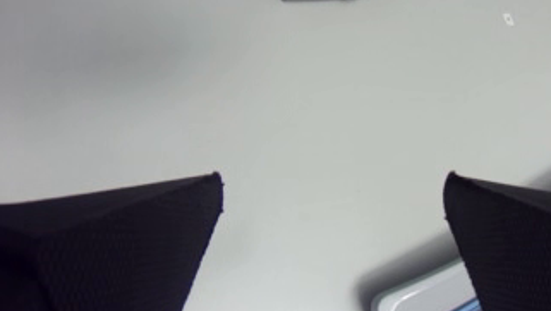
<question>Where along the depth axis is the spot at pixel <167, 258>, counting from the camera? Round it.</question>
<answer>~8 cm.</answer>
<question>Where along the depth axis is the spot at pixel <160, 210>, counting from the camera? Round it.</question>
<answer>~8 cm.</answer>
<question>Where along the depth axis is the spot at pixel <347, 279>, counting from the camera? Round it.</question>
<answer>~32 cm.</answer>
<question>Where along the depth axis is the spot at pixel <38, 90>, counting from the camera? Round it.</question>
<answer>~29 cm.</answer>
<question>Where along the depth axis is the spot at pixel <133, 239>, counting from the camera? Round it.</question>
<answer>~7 cm.</answer>
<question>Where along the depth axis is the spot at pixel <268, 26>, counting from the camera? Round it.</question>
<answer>~35 cm.</answer>
